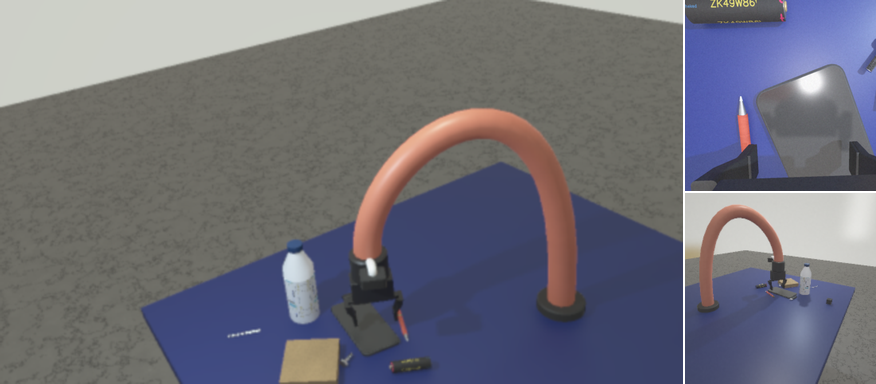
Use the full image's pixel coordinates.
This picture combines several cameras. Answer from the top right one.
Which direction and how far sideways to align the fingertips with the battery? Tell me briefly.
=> Close to 1.9 in left.
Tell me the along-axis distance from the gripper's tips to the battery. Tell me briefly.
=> Looks like 0.2 in.
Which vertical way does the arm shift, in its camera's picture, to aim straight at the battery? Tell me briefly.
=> The gripper should go up.
